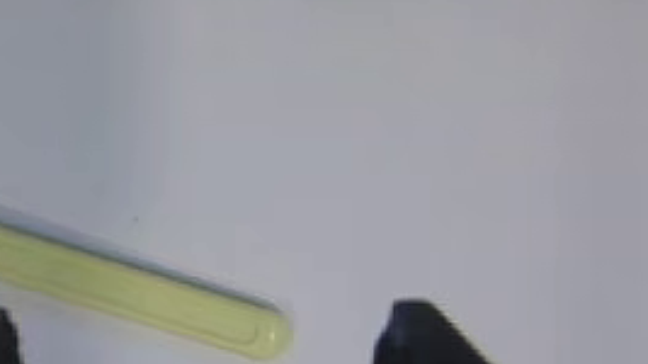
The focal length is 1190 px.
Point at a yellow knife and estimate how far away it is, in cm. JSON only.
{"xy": [78, 275], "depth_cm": 35.2}
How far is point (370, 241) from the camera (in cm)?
35.9
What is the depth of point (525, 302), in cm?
35.8
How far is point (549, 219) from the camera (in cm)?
35.8
